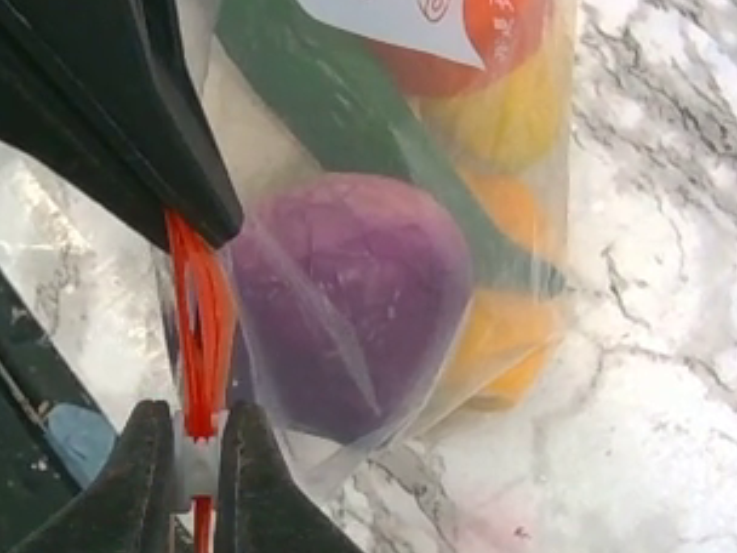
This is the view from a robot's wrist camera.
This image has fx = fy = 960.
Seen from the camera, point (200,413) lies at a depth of 5 inches.
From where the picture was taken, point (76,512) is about 4 inches away.
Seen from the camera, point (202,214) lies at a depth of 6 inches.
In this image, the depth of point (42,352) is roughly 15 inches.
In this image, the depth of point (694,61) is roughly 15 inches.
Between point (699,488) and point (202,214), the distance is 11 inches.
